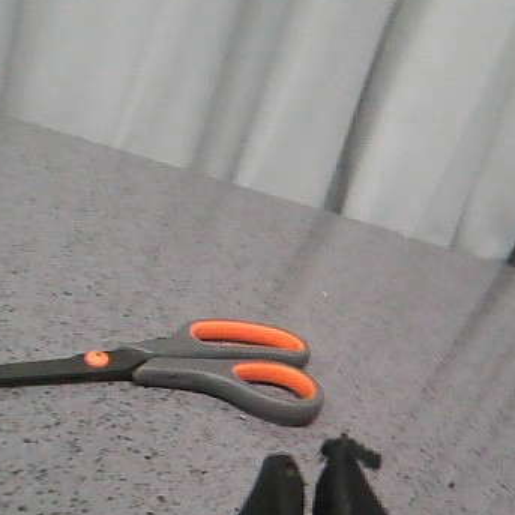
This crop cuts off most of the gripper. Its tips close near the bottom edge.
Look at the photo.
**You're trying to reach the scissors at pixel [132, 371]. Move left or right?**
Left.

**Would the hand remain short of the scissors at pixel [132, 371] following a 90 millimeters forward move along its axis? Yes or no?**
Yes.

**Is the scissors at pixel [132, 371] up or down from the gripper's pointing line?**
Down.

